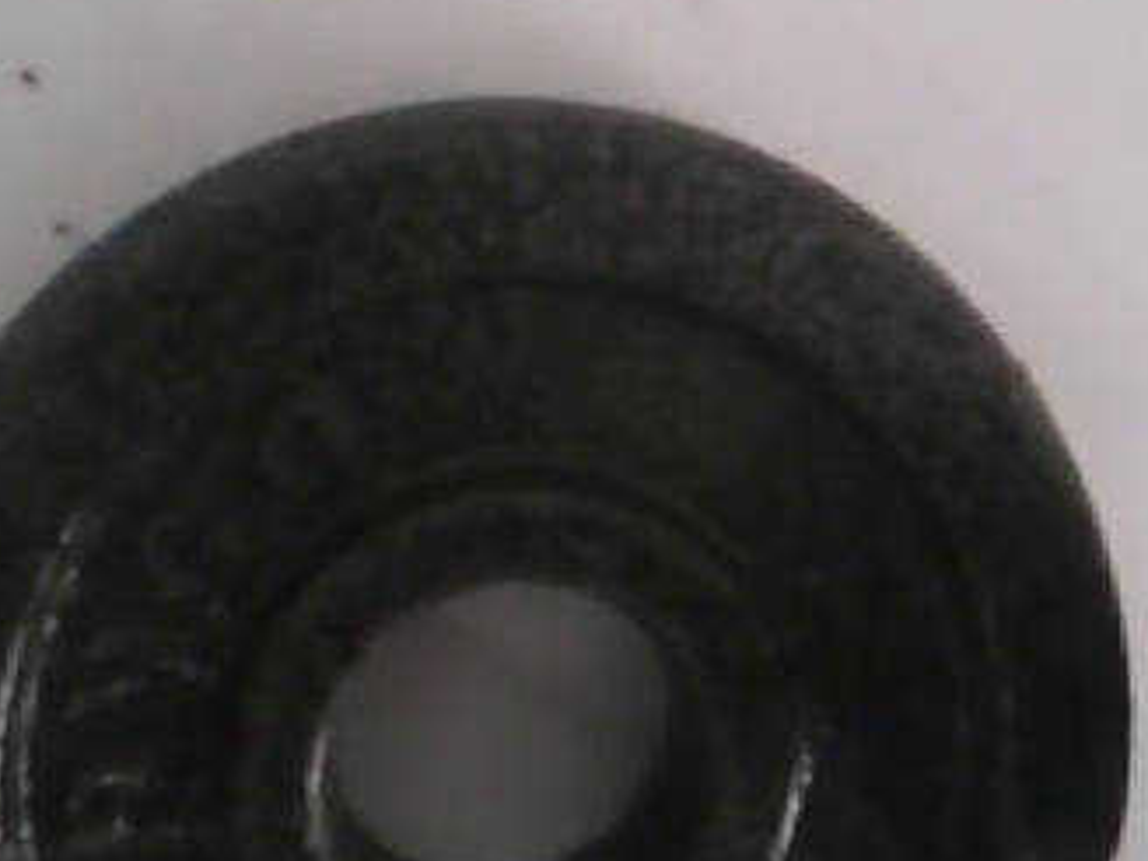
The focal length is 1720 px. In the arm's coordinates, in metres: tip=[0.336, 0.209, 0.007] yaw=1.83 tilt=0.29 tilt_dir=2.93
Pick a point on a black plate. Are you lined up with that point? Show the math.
Black plate: pixel (502, 659)
Spot straight below the gripper: (491, 656)
Gap right in the picture ~ 0.001 m
Gap up in the picture ~ -0.001 m
Picture right, in the arm's axes = (cos(yaw), sin(yaw)) = (cos(1.83), sin(1.83)) = (-0.256, 0.967)
Picture up, in the arm's axes = (-sin(yaw), cos(yaw)) = (-0.967, -0.256)
Move = gap right * picture right + gap up * picture up = 0.001 * (-0.256, 0.967) + (-0.001) * (-0.967, -0.256) = (0.001, 0.001) m
Goal = tip + move = (0.336, 0.209) + (0.001, 0.001) = (0.337, 0.210) m
Distance to move = sqrt(0.001**2 + 0.001**2) = 0.001 m
Lined up (within 0.02 m)? 0.001 < 0.02, so yes
